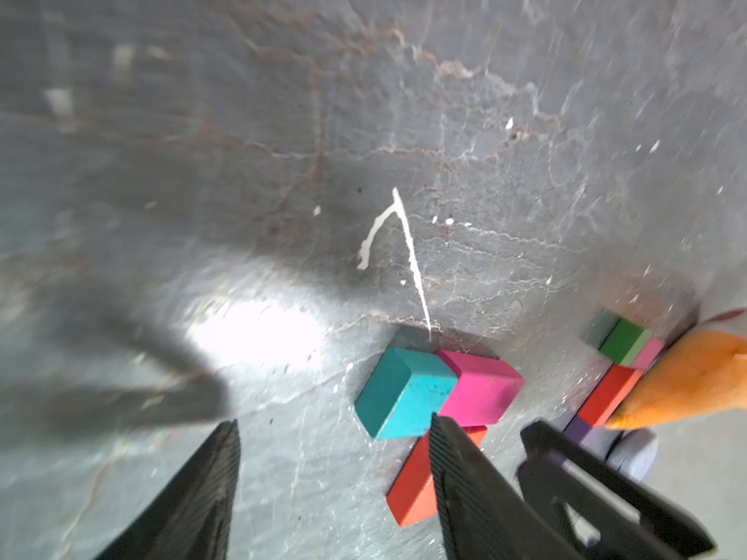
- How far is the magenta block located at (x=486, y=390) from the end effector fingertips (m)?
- about 0.082m
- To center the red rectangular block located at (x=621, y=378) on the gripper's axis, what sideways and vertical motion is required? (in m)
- right by 0.244m; down by 0.121m
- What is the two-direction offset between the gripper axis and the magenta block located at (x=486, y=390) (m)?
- right by 0.067m; down by 0.025m
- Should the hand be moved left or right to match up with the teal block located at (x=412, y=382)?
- right
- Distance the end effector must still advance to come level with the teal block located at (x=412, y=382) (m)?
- about 0.020m
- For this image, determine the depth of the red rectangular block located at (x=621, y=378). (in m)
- about 0.275m
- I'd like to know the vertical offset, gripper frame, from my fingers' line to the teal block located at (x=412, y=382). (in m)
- up by 0.002m
